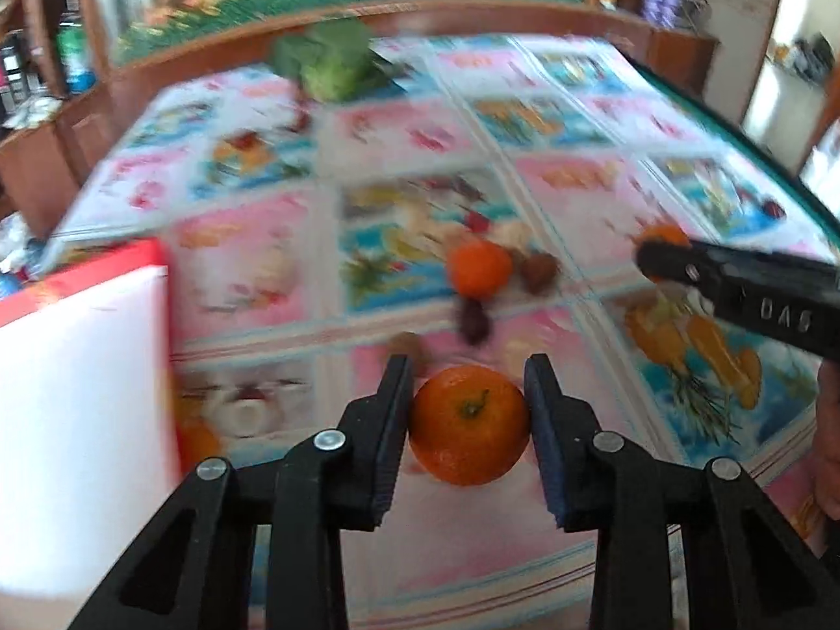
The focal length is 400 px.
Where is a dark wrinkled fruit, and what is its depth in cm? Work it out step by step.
Position in the image: (475, 326)
Opposite edges: (474, 300), (474, 346)
Size in the image = 346 - 300 = 46 px
True size ~ 2.4 cm
Distance from the camera = focal length * true size / size in the image = 400 * 2.4 / 46 = 20.9 cm
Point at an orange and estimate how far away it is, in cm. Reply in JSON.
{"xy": [468, 417], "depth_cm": 9.9}
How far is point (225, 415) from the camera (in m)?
0.166
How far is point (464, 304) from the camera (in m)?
0.210
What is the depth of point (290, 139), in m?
0.360
